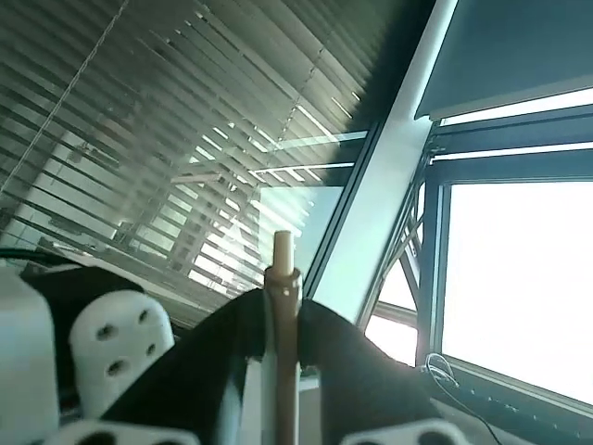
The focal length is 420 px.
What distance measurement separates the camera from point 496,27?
2.389 feet

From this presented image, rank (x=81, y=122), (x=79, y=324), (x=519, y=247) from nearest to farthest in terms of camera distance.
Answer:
(x=79, y=324)
(x=81, y=122)
(x=519, y=247)

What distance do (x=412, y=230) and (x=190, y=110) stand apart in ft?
1.559

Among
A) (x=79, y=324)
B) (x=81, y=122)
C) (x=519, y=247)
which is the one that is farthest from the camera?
(x=519, y=247)

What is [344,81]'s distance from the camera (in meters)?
0.771

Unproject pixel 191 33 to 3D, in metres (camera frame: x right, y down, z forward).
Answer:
(-0.172, -0.278, 0.618)

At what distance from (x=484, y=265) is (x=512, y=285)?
5.9 cm

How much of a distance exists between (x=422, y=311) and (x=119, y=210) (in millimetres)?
543

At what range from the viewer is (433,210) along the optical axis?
0.825 meters

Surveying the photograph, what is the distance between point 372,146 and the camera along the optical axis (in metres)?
0.793

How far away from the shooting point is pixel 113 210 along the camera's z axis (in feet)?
1.966

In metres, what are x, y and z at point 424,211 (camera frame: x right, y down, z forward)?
(0.233, -0.022, 0.837)

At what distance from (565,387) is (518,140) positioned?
1.308ft

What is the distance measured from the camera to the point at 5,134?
0.500 metres

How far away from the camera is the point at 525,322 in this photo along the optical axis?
0.654 m

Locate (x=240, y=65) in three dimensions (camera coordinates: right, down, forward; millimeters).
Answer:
(-108, -252, 669)

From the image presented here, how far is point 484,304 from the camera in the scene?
2.325ft

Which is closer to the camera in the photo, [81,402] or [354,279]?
[81,402]

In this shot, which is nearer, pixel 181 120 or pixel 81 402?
pixel 81 402

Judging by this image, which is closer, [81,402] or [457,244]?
[81,402]

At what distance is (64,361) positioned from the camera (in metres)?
0.102

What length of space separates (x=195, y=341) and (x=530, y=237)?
2.325 feet

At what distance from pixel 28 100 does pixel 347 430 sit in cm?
58.6
